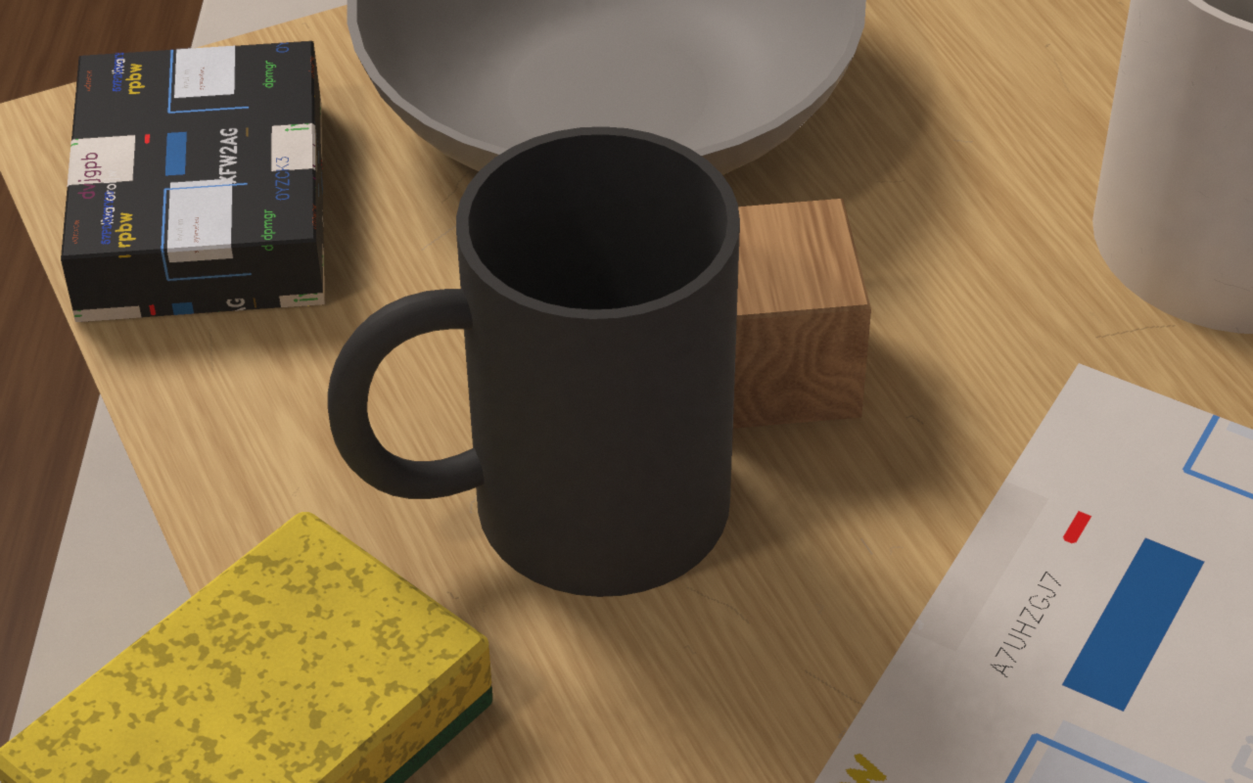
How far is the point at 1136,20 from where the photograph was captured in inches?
26.69

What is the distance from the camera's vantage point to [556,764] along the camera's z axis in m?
0.61

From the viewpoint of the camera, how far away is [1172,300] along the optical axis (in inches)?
28.12

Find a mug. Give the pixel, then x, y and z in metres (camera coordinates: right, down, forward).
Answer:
[577, 389], at (-0.012, -0.001, 0.591)

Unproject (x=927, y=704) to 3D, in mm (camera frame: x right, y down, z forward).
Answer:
(75, 78, 623)

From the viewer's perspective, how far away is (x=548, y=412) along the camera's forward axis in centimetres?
60.0

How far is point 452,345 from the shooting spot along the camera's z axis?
711 millimetres

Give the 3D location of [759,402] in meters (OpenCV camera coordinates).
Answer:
(0.036, 0.003, 0.681)

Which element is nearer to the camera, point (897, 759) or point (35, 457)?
point (897, 759)

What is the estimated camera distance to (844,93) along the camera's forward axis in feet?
2.58

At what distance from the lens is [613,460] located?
609mm

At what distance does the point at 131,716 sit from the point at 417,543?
10.0 centimetres

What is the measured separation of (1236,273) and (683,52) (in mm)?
197

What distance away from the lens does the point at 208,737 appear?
23.09 inches

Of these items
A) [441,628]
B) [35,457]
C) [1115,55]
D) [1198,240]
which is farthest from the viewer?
[35,457]

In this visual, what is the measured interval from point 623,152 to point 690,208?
22 millimetres

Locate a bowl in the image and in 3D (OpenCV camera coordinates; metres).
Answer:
(606, 69), at (-0.006, -0.103, 0.791)

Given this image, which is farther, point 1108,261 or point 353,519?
point 1108,261

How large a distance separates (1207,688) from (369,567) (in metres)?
0.21
